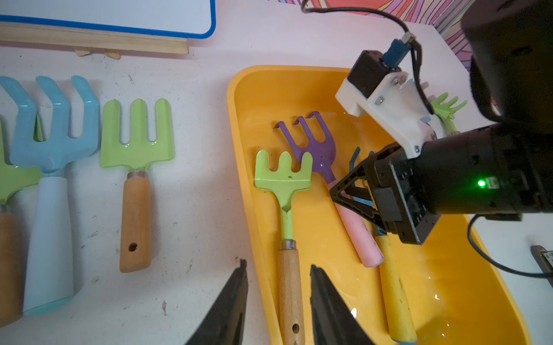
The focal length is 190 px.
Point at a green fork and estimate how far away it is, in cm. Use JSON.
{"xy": [135, 155], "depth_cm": 21.5}
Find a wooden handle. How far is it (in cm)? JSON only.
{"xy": [135, 258], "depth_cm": 16.2}
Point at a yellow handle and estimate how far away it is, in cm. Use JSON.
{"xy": [398, 313], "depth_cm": 21.2}
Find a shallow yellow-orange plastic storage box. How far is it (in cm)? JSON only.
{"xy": [461, 302], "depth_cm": 22.9}
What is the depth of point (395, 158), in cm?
15.0
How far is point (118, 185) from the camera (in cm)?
20.2
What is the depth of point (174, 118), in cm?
24.7
